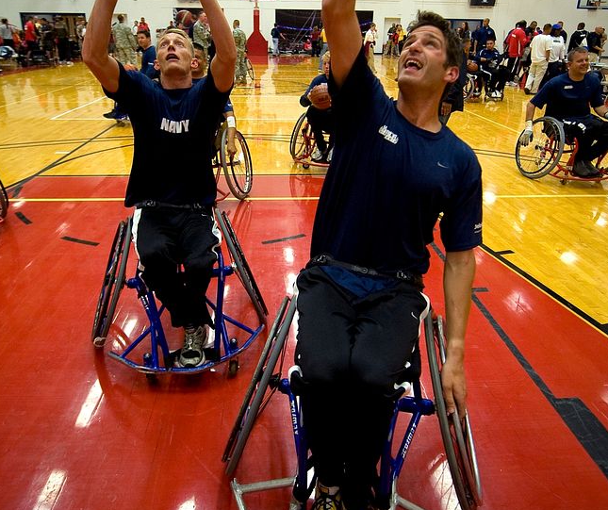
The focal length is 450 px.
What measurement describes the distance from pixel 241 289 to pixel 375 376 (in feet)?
6.55

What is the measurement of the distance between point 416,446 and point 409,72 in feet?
5.52

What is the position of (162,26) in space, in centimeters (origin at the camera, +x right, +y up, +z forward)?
(-681, 1098, 1979)

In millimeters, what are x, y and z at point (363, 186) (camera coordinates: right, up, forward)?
(214, 262, 1647)

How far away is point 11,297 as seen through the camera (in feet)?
9.95

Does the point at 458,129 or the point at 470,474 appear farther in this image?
the point at 458,129

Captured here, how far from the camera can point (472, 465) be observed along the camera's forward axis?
179 centimetres

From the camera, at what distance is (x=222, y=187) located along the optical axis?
533 centimetres

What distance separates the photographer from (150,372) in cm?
245

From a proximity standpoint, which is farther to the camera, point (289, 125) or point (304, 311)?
point (289, 125)

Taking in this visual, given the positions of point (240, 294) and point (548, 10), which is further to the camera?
point (548, 10)

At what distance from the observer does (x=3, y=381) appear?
2.38 metres

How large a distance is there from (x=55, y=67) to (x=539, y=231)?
64.9 ft

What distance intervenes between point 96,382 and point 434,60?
7.44 feet

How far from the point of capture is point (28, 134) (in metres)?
7.10

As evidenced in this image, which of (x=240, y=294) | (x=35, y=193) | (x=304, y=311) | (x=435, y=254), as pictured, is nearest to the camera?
(x=304, y=311)

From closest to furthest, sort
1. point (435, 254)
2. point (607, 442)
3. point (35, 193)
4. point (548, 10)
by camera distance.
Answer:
point (607, 442), point (435, 254), point (35, 193), point (548, 10)

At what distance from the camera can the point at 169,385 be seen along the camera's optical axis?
246 cm

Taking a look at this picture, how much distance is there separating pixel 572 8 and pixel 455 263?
82.1ft

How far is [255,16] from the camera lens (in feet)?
62.5

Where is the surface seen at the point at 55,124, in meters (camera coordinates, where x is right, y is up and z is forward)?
(-4.67, 2.44, 7.77)

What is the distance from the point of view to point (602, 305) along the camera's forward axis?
3.33 m

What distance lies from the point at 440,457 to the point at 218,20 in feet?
7.54
